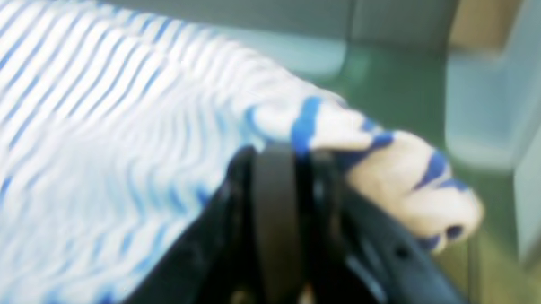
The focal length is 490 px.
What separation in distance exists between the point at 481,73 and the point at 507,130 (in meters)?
0.080

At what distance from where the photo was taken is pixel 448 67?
50.7 cm

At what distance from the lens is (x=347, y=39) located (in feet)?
1.703

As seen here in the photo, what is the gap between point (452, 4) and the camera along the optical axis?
47.2 cm

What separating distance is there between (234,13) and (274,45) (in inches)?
2.00

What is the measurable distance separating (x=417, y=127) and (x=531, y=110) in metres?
0.099

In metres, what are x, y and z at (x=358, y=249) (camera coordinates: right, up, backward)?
(0.016, -0.018, -0.086)

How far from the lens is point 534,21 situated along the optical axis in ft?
1.404

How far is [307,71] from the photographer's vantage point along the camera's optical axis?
1.689 ft

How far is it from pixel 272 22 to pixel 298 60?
46 millimetres

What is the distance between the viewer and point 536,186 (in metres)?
0.359

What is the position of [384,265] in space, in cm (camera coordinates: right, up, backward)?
(1.9, -1.8, -7.7)

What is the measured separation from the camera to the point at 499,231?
0.381 m

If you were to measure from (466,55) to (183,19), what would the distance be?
298 mm

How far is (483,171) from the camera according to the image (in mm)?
423

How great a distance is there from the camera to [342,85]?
1.639 ft

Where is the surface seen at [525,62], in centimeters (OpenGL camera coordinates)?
(22.3, 7.8, -43.1)
